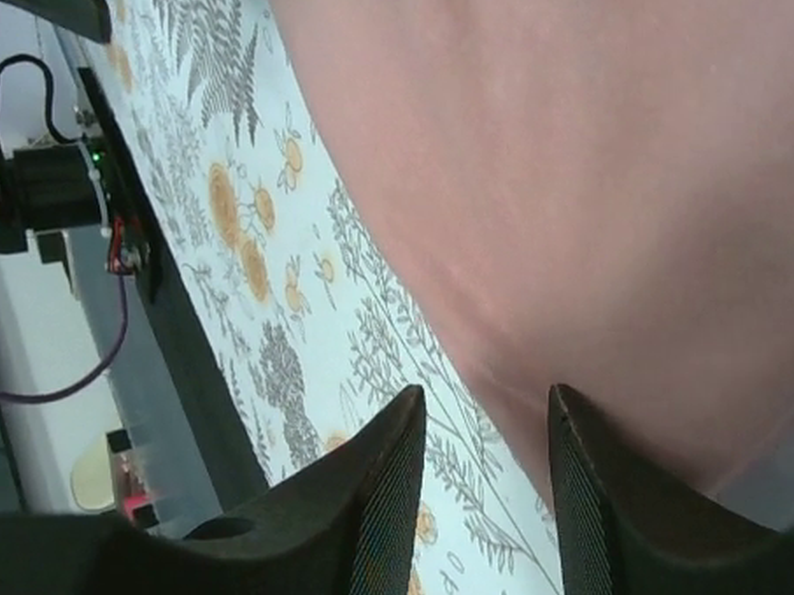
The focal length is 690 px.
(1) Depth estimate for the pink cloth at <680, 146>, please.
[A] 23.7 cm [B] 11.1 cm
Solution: [B] 11.1 cm
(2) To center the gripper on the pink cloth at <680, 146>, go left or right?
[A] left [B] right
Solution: [B] right
